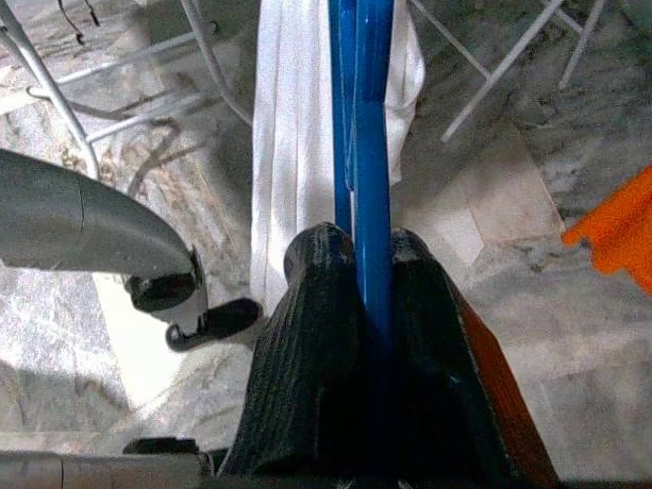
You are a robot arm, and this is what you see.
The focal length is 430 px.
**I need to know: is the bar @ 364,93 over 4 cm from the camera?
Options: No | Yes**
Yes

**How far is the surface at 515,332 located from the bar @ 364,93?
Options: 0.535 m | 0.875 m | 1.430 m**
0.875 m

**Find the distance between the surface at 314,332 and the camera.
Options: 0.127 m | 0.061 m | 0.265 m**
0.061 m

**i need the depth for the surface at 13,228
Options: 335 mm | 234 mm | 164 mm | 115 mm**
335 mm

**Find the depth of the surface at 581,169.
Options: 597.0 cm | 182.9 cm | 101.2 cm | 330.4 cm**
101.2 cm

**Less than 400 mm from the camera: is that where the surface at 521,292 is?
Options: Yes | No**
No

